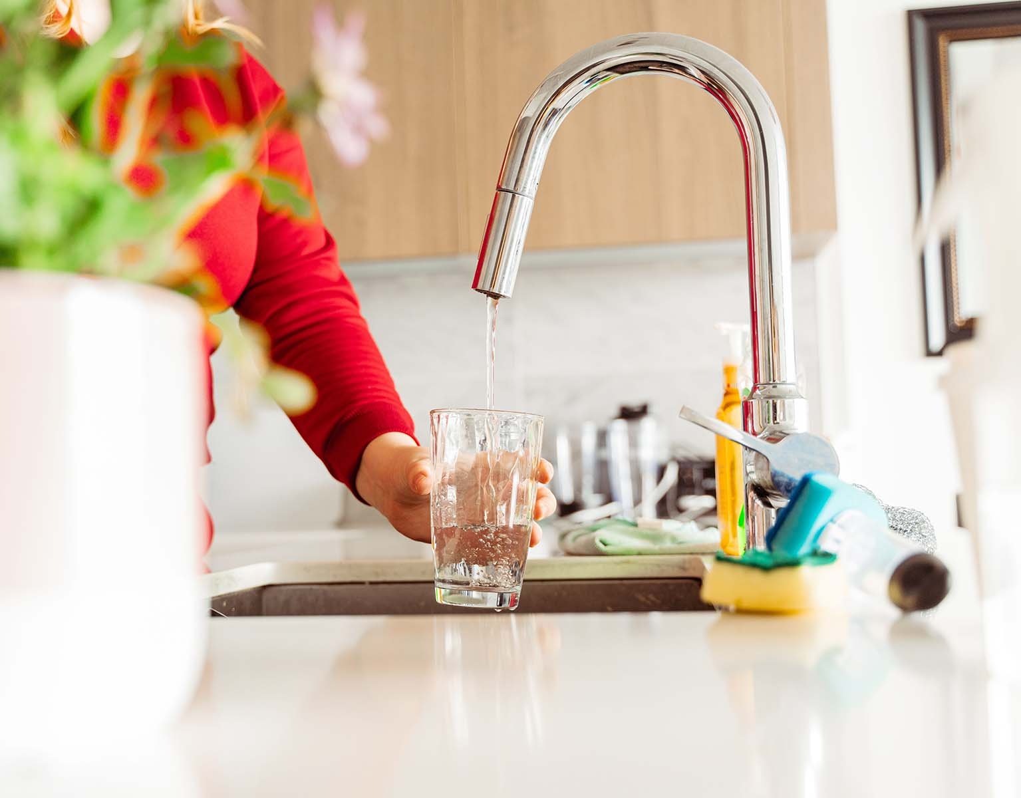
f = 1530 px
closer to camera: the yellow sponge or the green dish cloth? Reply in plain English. It looks like the yellow sponge is nearer.
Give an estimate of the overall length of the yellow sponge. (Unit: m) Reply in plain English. I make the yellow sponge about 0.09 metres.
